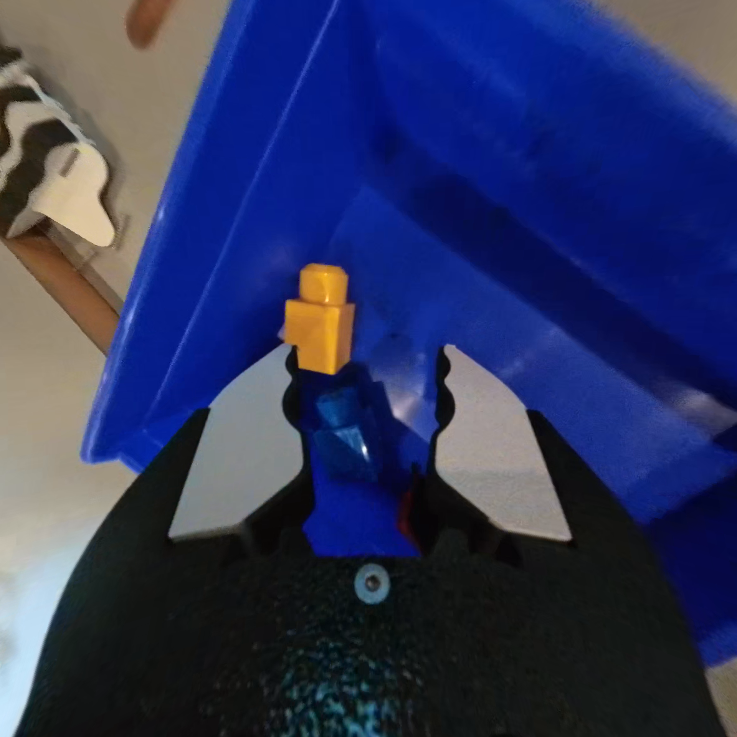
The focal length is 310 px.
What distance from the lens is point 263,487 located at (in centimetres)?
6.9

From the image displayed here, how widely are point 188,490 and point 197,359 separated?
0.105 meters

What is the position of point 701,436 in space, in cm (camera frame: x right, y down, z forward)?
(17.8, 3.6, 16.5)

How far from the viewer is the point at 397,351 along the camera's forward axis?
194 millimetres

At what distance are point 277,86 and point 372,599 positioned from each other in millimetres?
135

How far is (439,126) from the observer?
0.130 meters

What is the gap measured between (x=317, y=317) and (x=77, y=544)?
360 mm

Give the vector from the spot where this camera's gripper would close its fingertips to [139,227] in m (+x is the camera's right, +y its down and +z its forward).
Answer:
(-0.162, -0.091, 0.075)

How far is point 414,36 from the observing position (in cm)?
9.4

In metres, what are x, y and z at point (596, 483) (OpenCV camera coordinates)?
(0.052, 0.026, 0.070)

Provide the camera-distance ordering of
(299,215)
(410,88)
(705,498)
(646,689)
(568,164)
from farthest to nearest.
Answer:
(705,498), (299,215), (410,88), (568,164), (646,689)

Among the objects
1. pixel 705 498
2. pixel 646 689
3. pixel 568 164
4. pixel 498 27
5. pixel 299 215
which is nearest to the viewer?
pixel 646 689

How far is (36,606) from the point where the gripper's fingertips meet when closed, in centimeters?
54.1

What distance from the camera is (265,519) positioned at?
6.5cm

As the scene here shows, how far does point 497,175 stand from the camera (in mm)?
133

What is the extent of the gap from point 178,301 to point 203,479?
8.2 cm

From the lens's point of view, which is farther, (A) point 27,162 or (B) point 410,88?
(A) point 27,162

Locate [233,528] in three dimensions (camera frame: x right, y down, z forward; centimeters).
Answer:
(-2.7, 3.2, 6.1)

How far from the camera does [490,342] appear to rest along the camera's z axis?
0.589ft

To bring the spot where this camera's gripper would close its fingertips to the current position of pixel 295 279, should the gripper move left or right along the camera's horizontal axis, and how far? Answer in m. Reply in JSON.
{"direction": "left", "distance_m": 0.043}

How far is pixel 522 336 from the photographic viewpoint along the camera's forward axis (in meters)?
0.174

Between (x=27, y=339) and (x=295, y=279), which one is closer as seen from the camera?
(x=295, y=279)

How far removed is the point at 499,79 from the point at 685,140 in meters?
0.049

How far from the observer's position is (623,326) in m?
0.160

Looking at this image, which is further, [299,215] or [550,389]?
[550,389]

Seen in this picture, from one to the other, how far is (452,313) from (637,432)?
0.400 feet

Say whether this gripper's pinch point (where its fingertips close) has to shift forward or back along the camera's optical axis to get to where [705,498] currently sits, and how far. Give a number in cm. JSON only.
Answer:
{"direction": "forward", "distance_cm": 2.8}
